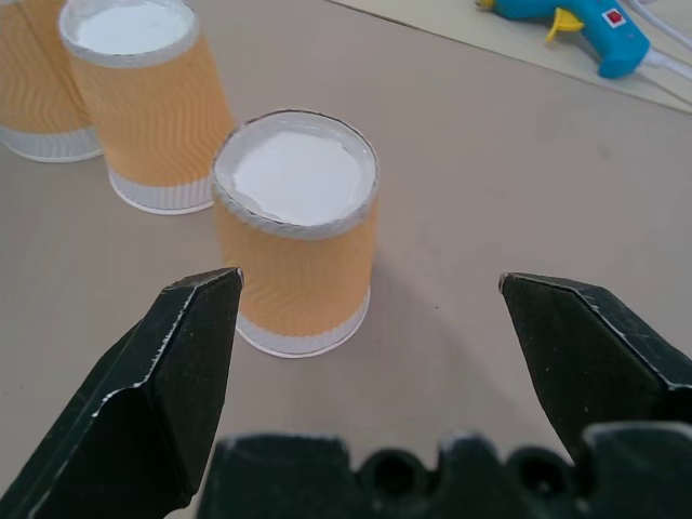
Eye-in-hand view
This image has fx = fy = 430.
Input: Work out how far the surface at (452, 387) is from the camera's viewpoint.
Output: 193mm, roughly.
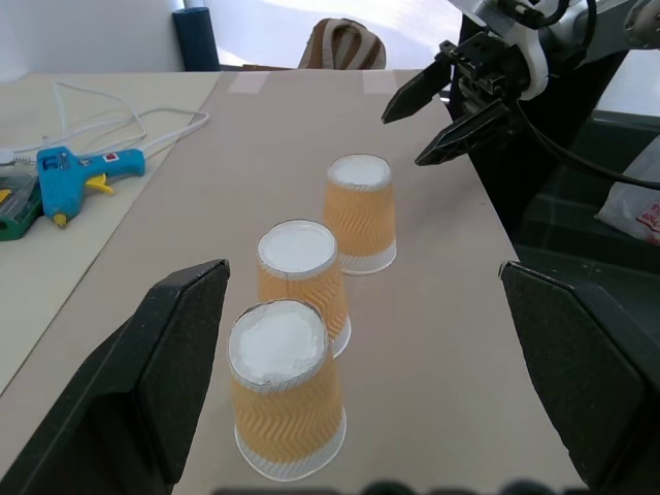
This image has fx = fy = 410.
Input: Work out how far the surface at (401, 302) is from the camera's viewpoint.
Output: 330mm, roughly.
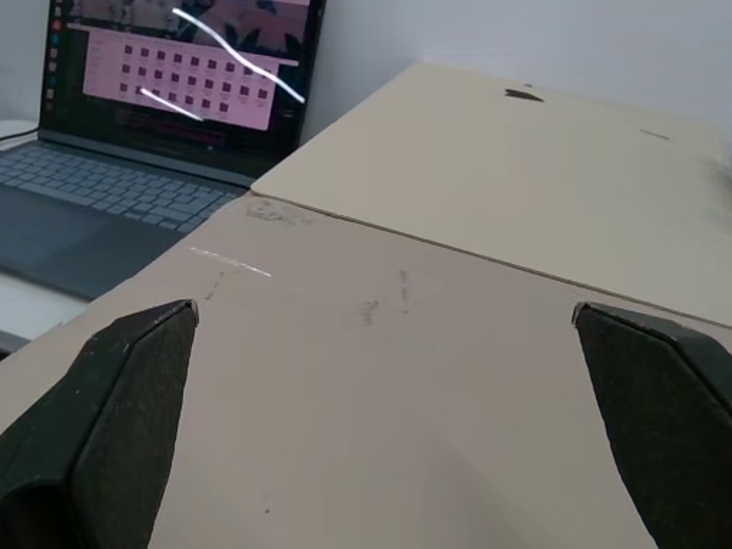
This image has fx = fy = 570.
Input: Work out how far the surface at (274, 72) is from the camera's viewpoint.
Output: 607mm, roughly.
